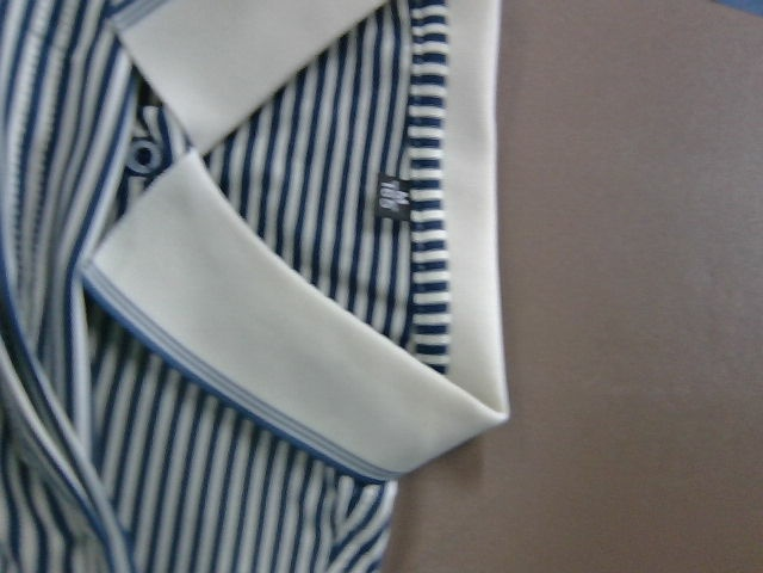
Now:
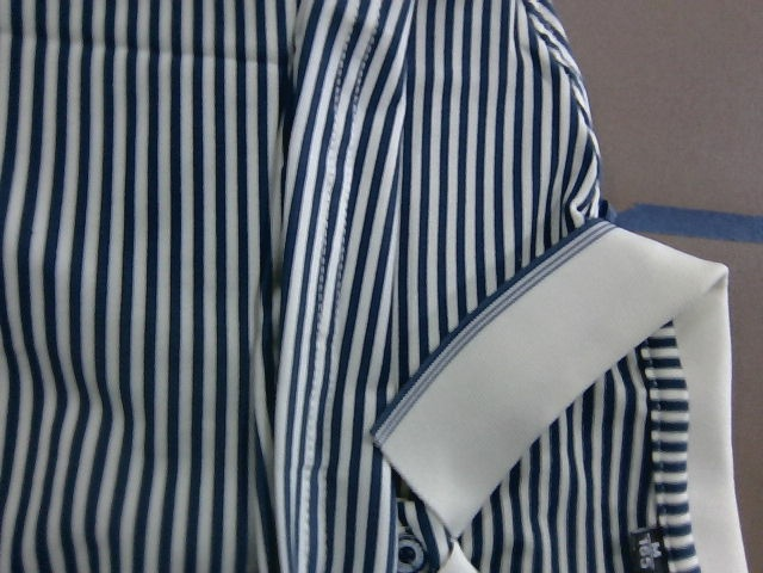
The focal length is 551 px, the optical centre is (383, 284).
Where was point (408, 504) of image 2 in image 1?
[151, 108]
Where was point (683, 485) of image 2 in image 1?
[436, 141]
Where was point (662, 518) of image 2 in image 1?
[413, 172]
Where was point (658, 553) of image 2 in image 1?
[405, 201]
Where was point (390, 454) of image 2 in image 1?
[130, 45]
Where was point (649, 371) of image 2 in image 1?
[417, 29]
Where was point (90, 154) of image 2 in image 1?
out of view
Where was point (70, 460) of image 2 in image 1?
out of view
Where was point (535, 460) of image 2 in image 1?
[297, 105]
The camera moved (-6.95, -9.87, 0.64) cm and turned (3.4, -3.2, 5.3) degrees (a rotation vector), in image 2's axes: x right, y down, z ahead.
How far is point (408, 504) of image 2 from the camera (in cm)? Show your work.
Match in image 1: (151, 108)
Lens distortion: small
Without the rotation = (151, 108) rotated by (-3.4, 3.2, -5.3) degrees = (177, 167)
Disparity in y = 167 − 504 = -337 px
Pixels from centre = 167 − 284 = -117 px
Depth = (focal length × move down − pixels from centre × move ahead) / disparity = (551 × (-9.87) − (-117) × 0.64) / (-337) = (-5438.37 − (-74.88)) / (-337) = -5363.49 / (-337) = 15.9 cm
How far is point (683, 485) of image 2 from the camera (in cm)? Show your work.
Match in image 1: (436, 141)
Lens distortion: small
Without the rotation = (436, 141) rotated by (-3.4, 3.2, -5.3) degrees = (454, 169)
Disparity in y = 169 − 485 = -316 px
Pixels from centre = 169 − 284 = -115 px
Depth = (focal length × move down − pixels from centre × move ahead) / disparity = (551 × (-9.87) − (-115) × 0.64) / (-316) = (-5438.37 − (-73.6)) / (-316) = -5364.77 / (-316) = 17.0 cm
